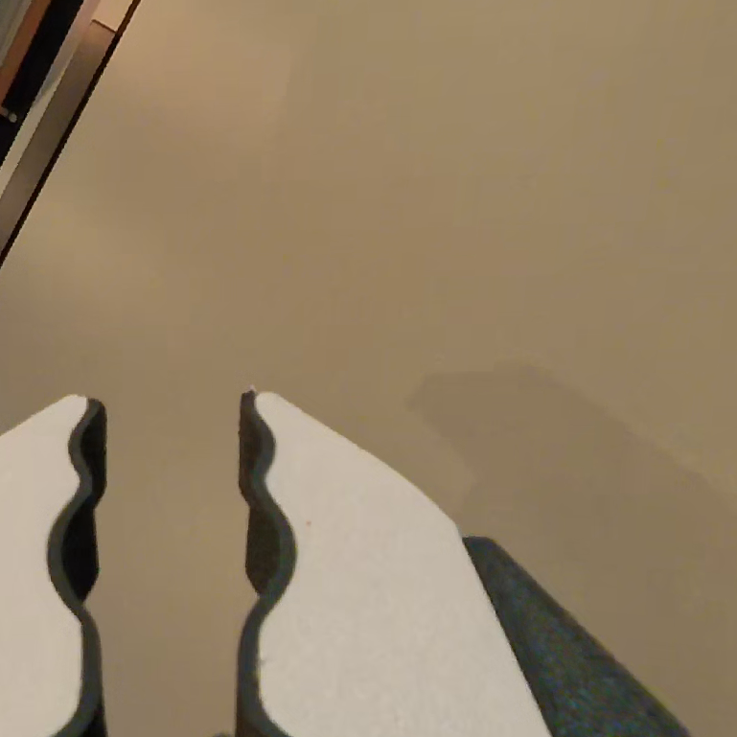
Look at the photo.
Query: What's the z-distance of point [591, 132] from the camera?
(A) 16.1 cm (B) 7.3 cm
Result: A
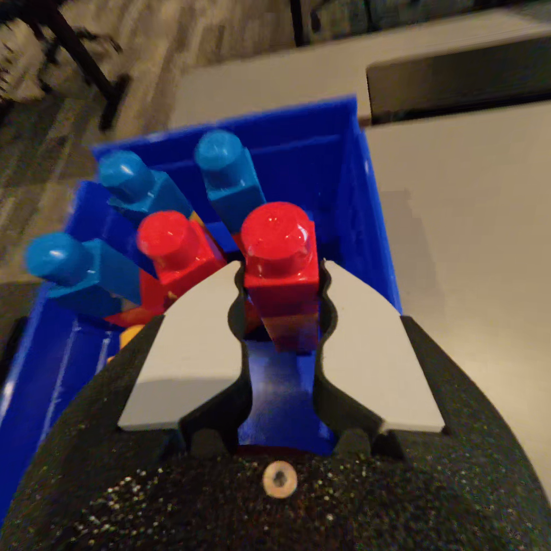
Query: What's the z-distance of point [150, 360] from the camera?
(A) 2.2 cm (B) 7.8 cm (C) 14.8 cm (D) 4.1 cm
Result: B
